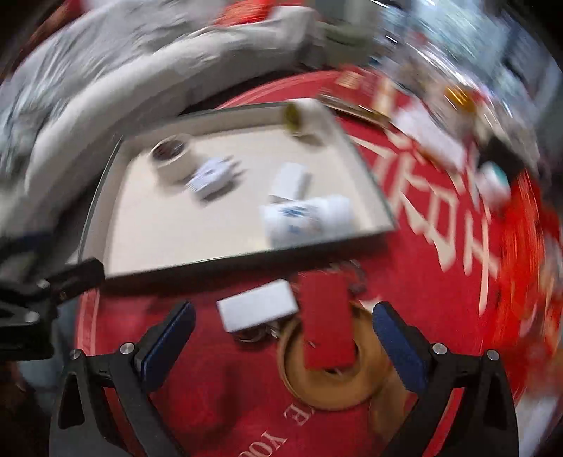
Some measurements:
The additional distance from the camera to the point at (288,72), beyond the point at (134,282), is 114 cm.
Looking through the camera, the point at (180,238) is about 18 cm away.
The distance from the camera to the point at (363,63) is 145 cm.
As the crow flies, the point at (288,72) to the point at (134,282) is 176 cm.
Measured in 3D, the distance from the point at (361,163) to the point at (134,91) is 85 cm.
